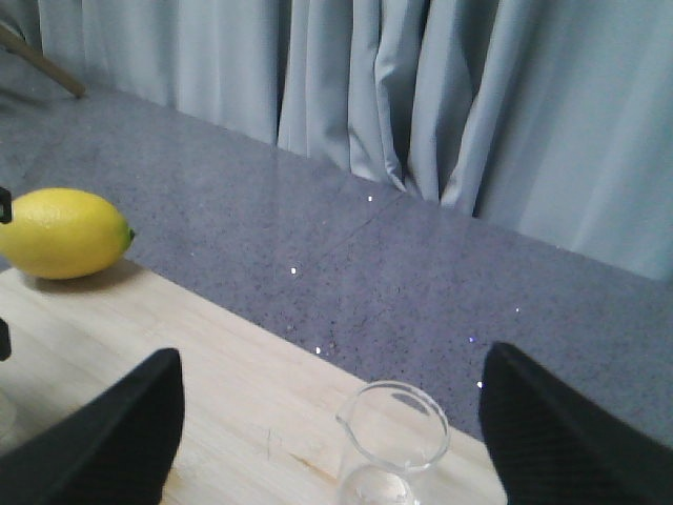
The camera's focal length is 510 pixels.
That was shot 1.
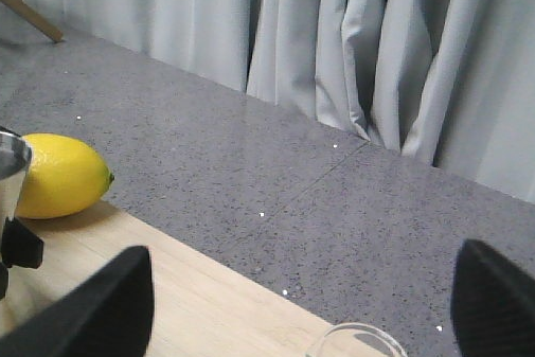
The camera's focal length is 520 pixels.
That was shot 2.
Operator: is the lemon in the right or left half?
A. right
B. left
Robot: B
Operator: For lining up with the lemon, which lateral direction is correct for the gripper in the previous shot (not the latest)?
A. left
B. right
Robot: A
